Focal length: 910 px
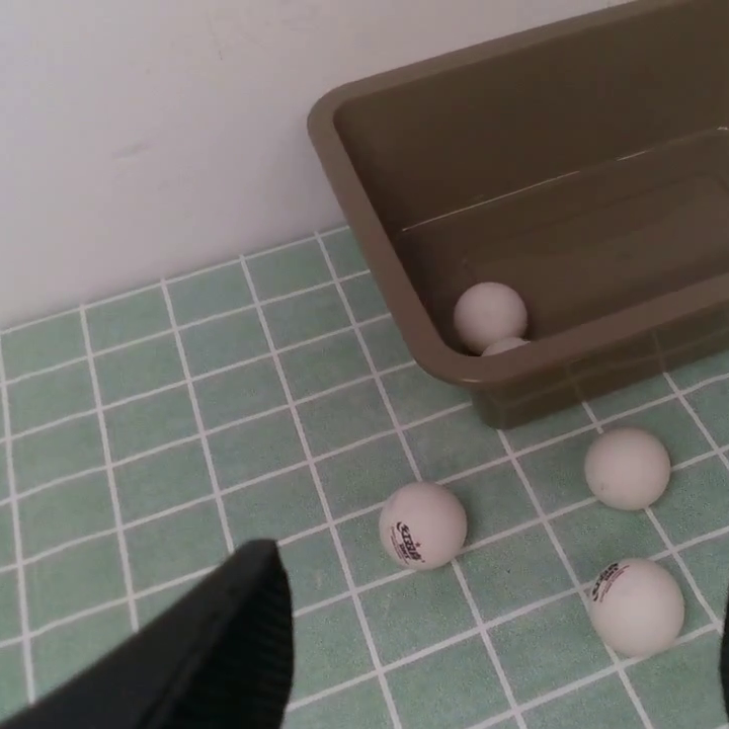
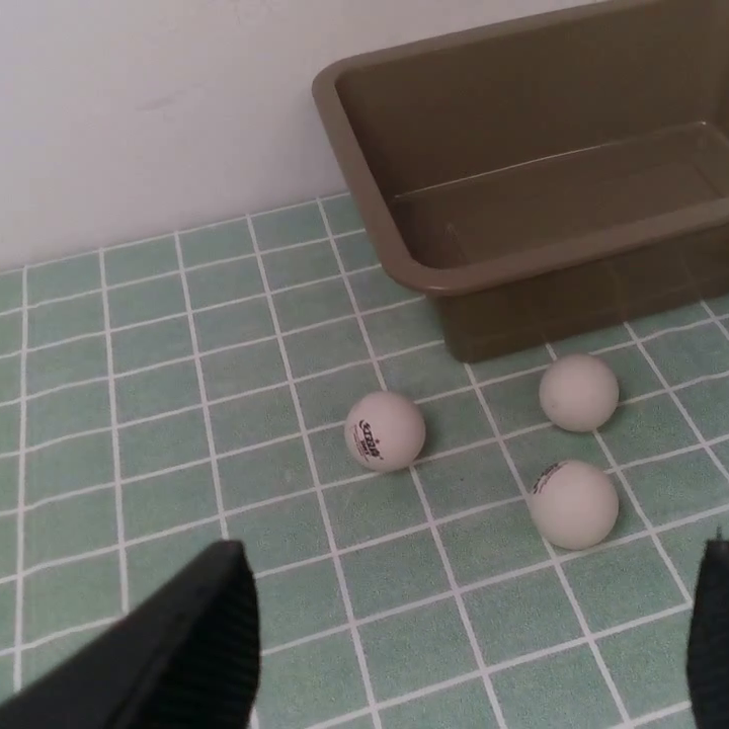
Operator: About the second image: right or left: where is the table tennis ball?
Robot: right
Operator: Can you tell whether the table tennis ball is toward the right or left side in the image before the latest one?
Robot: right
